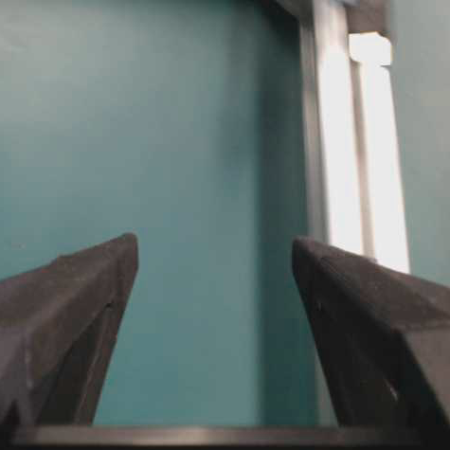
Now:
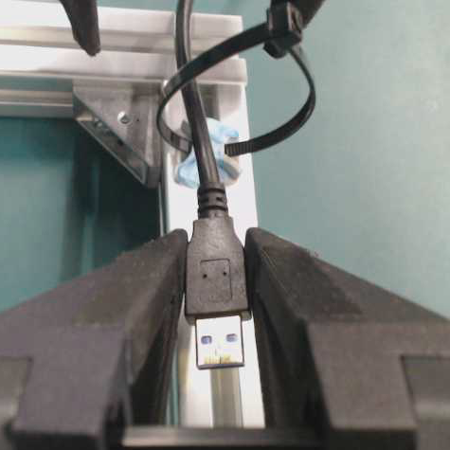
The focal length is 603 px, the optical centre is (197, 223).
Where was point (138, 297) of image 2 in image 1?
on the gripper
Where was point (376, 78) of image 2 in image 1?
out of view
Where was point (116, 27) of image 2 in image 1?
out of view
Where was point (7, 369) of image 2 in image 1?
on the gripper
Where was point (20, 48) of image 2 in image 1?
out of view
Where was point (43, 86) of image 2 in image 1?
out of view
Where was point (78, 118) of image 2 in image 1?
out of view
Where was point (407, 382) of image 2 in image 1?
on the gripper
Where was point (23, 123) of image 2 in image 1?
out of view
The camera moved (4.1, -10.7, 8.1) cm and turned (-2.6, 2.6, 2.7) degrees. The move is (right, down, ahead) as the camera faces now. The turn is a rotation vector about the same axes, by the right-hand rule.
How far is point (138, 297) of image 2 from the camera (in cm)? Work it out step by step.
Same point in image 1: it moves with the camera, so can't triangulate
Depth by eye ≈ 9.3 cm
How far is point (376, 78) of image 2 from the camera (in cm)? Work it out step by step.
Same point in image 1: out of view, so can't triangulate
Depth by eye ≈ 26.2 cm
